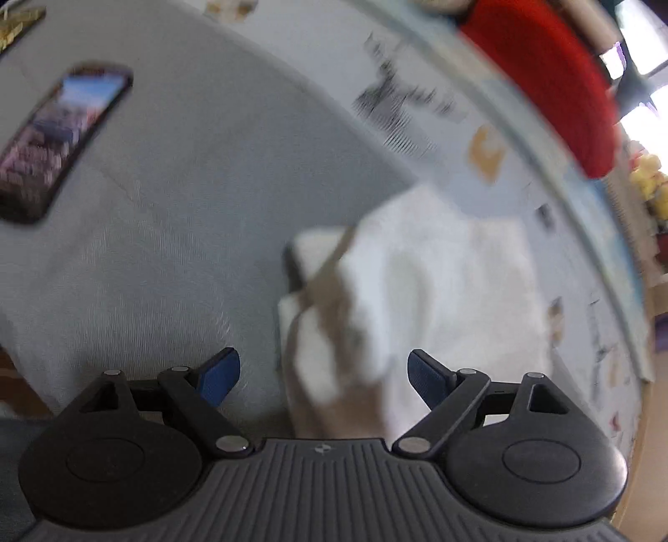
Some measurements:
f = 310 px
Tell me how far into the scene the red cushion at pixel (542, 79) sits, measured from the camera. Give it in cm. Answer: 52.2
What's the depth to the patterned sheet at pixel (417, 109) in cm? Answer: 33.7
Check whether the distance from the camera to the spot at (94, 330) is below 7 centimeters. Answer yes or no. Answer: No.
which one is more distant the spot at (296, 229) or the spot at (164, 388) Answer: spot at (296, 229)
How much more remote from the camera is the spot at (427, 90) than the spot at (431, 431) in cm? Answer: 30.0
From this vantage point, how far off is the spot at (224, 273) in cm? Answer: 18.9
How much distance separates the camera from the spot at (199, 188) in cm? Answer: 19.6
